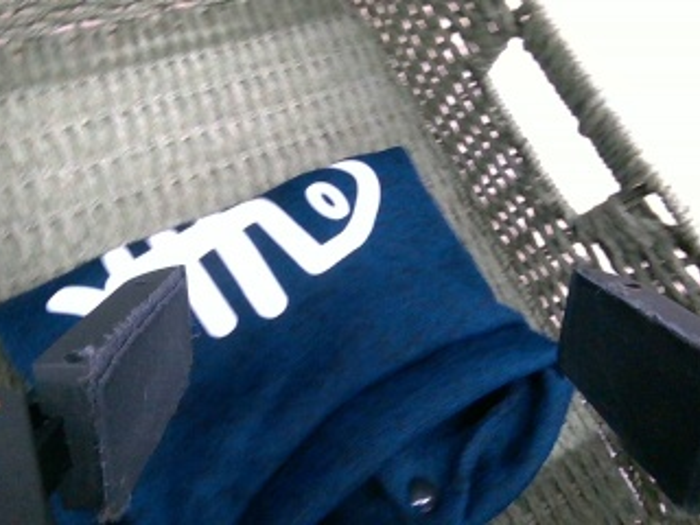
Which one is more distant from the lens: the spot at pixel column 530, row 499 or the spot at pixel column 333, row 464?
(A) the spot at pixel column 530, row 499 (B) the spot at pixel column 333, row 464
A
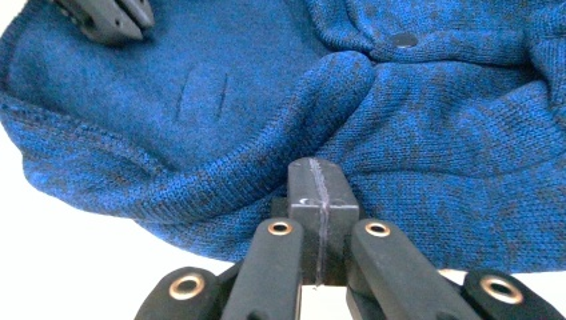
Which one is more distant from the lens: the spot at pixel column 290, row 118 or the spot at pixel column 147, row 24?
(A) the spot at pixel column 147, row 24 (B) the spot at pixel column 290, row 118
A
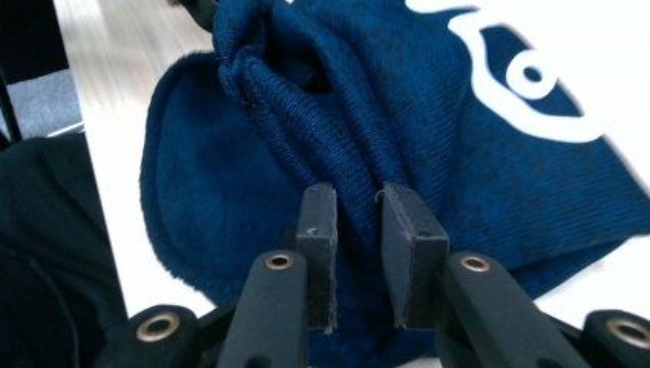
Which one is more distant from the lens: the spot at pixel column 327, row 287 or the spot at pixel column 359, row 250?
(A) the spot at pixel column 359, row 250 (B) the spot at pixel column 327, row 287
A
